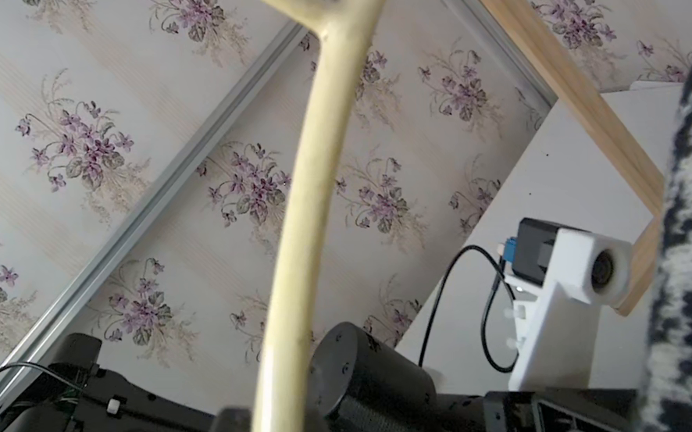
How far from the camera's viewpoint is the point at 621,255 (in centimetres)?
30.9

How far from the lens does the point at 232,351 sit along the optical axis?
2.469 feet

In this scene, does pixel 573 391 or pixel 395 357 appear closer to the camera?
pixel 573 391

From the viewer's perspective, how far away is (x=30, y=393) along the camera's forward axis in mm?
318

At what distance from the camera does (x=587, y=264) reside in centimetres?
29.6

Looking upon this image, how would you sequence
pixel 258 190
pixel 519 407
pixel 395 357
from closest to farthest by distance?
pixel 519 407 < pixel 395 357 < pixel 258 190

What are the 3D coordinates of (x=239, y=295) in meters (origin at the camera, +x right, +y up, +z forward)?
(-0.154, -0.102, 0.748)

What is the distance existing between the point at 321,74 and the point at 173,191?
23.89 inches

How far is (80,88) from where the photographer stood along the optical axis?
62.4 centimetres

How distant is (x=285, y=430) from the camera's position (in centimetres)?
8.5

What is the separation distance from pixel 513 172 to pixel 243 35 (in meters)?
0.455

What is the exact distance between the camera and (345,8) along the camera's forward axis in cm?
9.1

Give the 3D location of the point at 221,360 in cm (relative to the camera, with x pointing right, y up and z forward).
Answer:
(-17.8, -18.4, 74.7)

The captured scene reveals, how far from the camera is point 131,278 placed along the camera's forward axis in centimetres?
67.9

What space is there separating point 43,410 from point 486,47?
0.807 meters

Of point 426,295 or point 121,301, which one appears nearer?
point 121,301

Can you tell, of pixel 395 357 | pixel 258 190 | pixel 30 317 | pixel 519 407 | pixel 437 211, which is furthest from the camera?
pixel 437 211

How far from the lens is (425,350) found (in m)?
0.749

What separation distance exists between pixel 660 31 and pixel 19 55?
2.688ft

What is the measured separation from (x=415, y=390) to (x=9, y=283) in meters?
0.536

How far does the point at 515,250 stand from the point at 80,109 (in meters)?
0.551

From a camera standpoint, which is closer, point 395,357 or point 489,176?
point 395,357

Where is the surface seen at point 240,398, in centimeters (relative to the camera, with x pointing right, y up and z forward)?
(-15.3, -23.5, 76.5)
